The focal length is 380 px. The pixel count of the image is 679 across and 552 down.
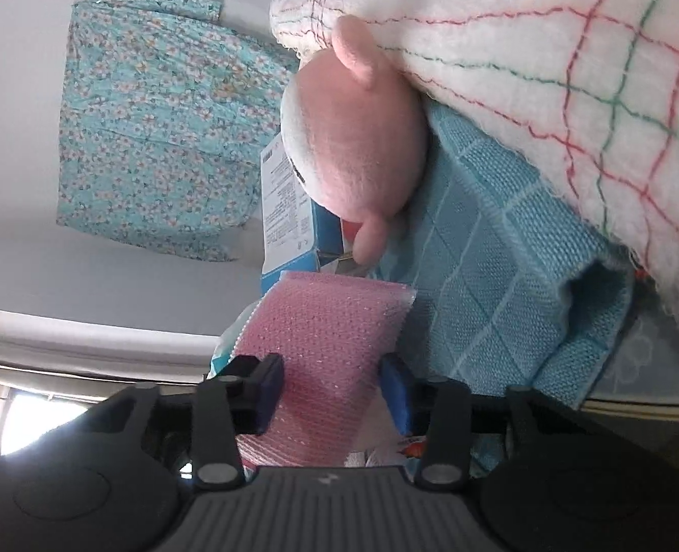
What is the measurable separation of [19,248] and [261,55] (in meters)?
1.75

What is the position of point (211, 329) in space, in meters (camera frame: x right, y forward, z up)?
(-0.611, 1.734, -0.253)

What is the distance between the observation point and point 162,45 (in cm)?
128.7

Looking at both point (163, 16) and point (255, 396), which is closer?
point (255, 396)

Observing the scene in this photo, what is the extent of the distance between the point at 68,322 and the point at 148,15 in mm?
1500

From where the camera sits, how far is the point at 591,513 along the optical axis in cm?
4.1

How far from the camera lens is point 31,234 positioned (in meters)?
1.74

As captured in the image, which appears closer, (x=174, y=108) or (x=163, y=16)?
(x=163, y=16)

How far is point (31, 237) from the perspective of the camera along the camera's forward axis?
172.5cm

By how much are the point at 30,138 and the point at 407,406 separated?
2.26 metres

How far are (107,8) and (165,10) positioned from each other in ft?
0.94

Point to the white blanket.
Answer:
[553, 64]

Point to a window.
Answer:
(26, 416)

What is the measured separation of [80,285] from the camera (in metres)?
1.69

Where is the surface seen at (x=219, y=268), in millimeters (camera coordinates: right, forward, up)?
(-662, 2040, 41)

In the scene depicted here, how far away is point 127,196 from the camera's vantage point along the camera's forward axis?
176.4 cm

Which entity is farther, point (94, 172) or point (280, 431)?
point (94, 172)

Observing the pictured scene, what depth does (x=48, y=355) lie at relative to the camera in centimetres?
161.3

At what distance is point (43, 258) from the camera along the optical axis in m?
1.69
